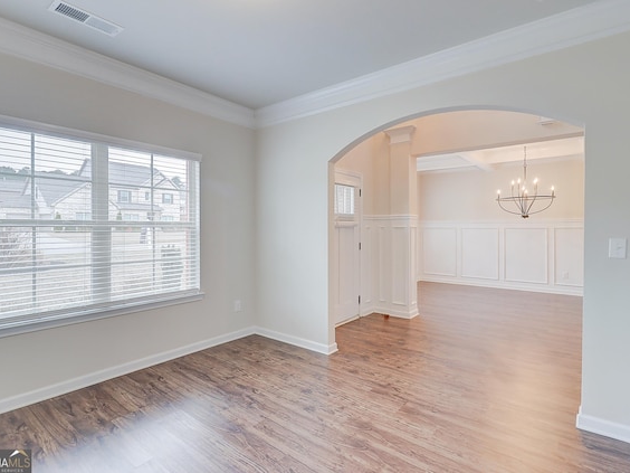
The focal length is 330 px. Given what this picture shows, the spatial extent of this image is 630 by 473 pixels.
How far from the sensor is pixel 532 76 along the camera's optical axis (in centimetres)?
242

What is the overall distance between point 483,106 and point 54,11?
3154 mm

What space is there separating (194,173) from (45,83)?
1.39 meters

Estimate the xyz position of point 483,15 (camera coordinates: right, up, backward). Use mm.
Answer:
(1140, 1500, -2250)

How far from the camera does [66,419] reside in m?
2.37

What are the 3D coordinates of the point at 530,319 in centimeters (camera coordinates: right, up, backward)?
(322, -124, -496)

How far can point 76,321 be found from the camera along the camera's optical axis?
2.80 meters

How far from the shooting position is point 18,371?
8.29 ft

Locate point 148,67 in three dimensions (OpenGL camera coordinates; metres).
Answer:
(-1.51, 1.53, -3.04)

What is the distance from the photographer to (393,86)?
3.08 m

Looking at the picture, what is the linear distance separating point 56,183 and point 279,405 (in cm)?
250

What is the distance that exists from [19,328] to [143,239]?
1129 millimetres

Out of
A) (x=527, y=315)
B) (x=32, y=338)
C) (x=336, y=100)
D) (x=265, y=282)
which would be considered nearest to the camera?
(x=32, y=338)

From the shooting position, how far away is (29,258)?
2.57 m

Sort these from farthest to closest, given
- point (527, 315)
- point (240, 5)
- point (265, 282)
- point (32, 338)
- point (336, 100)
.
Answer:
point (527, 315) → point (265, 282) → point (336, 100) → point (32, 338) → point (240, 5)

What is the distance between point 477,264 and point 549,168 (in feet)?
8.37

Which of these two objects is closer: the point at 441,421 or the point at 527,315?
the point at 441,421

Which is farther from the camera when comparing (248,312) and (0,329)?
(248,312)

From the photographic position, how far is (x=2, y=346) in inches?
96.7

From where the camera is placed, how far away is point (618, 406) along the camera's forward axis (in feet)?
7.04

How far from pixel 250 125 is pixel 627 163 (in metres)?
3.62

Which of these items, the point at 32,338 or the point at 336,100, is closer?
the point at 32,338

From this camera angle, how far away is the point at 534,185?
7229 millimetres
